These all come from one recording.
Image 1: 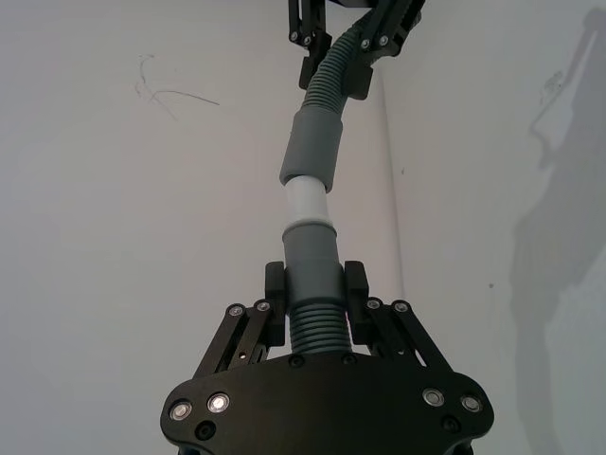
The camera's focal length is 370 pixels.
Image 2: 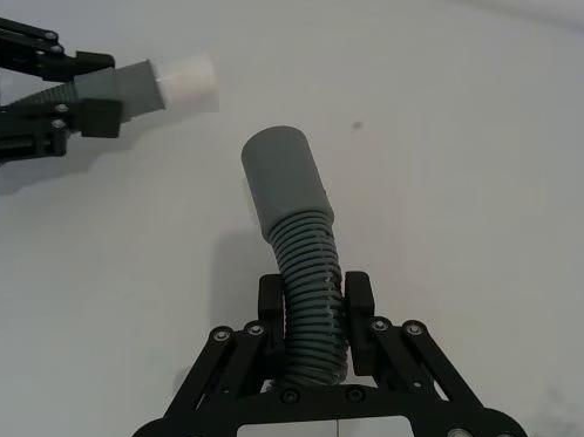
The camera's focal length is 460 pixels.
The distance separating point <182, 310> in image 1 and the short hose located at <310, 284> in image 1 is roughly 35.2 cm.
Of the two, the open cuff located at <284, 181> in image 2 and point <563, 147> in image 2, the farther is point <563, 147> in image 2.
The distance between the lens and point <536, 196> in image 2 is 20.9 cm.
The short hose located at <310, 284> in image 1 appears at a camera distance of 15.4 cm.
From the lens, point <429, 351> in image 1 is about 12.5 cm away.
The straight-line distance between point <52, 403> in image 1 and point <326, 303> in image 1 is 39.5 cm.
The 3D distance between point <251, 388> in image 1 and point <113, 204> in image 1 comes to 43.5 cm.
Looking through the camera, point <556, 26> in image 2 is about 27.0 cm away.
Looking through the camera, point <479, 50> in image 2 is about 26.1 cm away.
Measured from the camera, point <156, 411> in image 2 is 16.9 cm away.
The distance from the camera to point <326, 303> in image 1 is 15.0 cm.
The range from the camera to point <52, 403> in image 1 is 38.9 cm.
